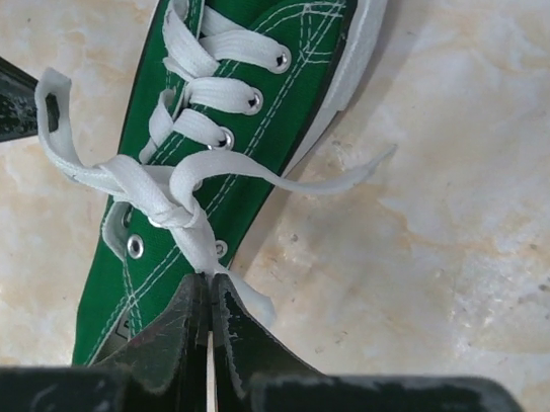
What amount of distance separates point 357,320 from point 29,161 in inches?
8.18

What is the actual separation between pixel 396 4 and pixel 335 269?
11.4 centimetres

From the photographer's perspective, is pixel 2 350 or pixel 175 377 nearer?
pixel 175 377

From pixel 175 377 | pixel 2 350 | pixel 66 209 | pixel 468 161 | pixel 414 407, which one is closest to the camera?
pixel 414 407

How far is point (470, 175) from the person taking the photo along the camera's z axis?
0.609ft

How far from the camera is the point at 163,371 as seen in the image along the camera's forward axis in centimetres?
6.9

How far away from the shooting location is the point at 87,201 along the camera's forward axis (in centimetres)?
24.2

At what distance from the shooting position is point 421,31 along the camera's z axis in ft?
0.605

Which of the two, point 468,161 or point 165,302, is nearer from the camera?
point 165,302

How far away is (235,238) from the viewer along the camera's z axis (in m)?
0.174

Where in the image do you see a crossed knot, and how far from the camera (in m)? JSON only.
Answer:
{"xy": [169, 212], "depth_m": 0.140}

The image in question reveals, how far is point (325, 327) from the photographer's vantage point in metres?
0.210

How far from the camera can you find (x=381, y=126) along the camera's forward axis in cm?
19.3

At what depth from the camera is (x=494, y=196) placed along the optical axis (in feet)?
0.604

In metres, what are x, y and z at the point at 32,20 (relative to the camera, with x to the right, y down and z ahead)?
(-0.139, -0.107, 0.238)

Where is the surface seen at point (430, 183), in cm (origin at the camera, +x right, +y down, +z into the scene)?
(6.4, -0.9, 19.0)

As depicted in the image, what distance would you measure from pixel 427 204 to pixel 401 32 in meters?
0.071
